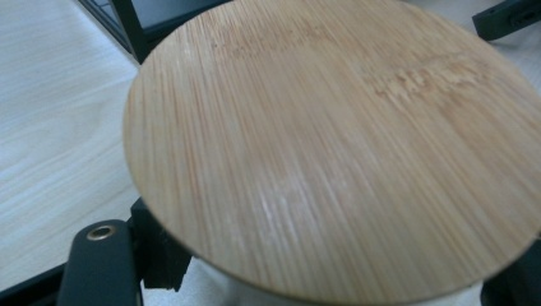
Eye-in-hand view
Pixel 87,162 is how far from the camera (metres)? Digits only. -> 0.143
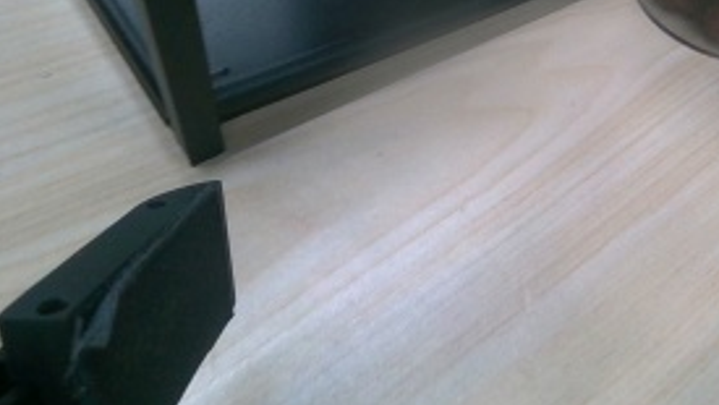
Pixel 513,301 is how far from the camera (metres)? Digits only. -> 0.143
